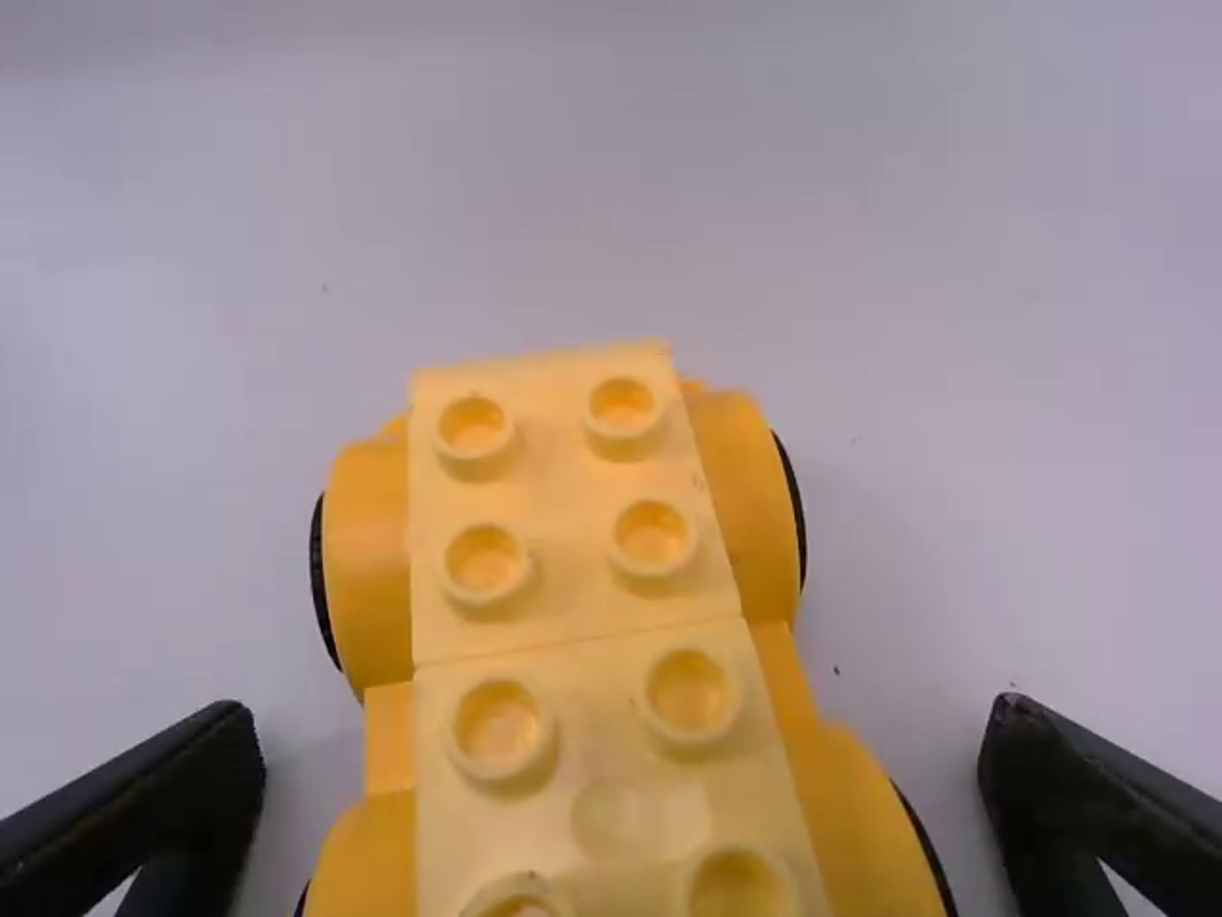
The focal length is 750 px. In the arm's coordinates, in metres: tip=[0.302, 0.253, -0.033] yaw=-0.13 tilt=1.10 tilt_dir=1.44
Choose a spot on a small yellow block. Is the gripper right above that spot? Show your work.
Small yellow block: pixel (604, 778)
Going straight down, the gripper lands at: (618, 741)
Error right in the image ≈ -0.001 m
Error up in the image ≈ -0.012 m
Image right, in the arm's axes = (cos(yaw), sin(yaw)) = (cos(-0.13), sin(-0.13)) = (0.992, -0.130)
Image up, in the arm's axes = (-sin(yaw), cos(yaw)) = (0.130, 0.992)
Move = error right × image right + error up × image up = -0.001 × (0.992, -0.130) + (-0.012) × (0.130, 0.992) = (-0.003, -0.012) m
Goal = tip + move = (0.302, 0.253) + (-0.003, -0.012) = (0.299, 0.241) m
Distance to move = √((-0.003)² + (-0.012)²) = 0.012 m
Lined up (within 0.02 m)? 0.012 < 0.02, so yes
